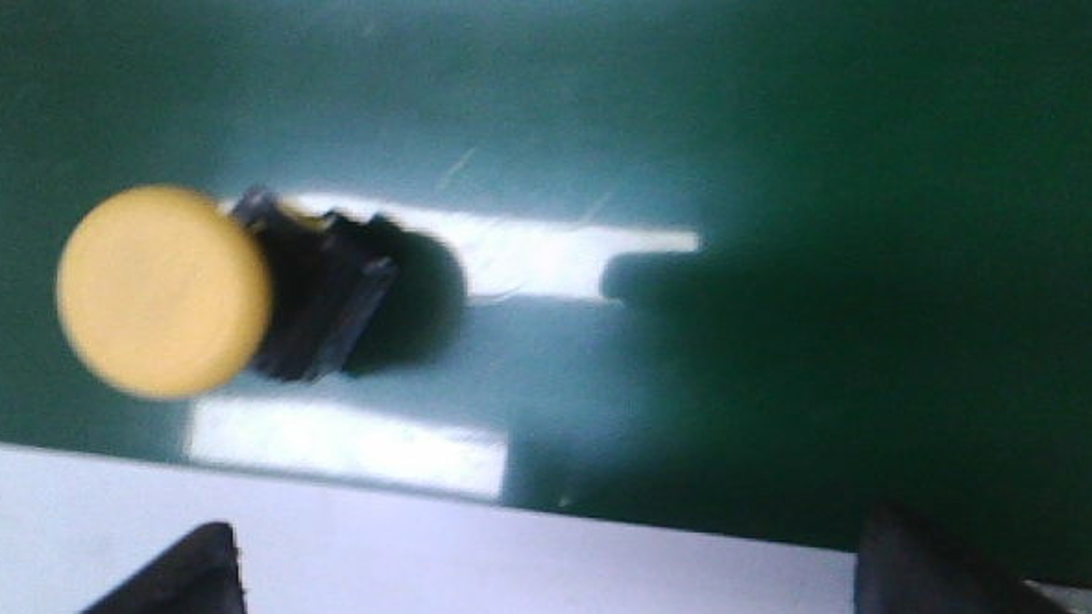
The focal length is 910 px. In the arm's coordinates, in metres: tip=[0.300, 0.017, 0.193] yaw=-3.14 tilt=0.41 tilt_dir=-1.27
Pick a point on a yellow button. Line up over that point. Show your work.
Yellow button: pixel (165, 294)
Where the gripper would land: (618, 475)
Offset right in the picture ~ -0.080 m
Offset up in the picture ~ 0.043 m
Picture right, in the arm's axes = (cos(yaw), sin(yaw)) = (cos(-3.14), sin(-3.14)) = (-1.000, -0.002)
Picture up, in the arm's axes = (-sin(yaw), cos(yaw)) = (0.002, -1.000)
Move = offset right * picture right + offset up * picture up = -0.080 * (-1.000, -0.002) + 0.043 * (0.002, -1.000) = (0.080, -0.043) m
Target = tip + move = (0.300, 0.017) + (0.080, -0.043) = (0.380, -0.026) m
Distance to move = sqrt(0.080**2 + (-0.043)**2) = 0.091 m
Already lined up (within 0.02 m)? 0.091 >= 0.02, so no
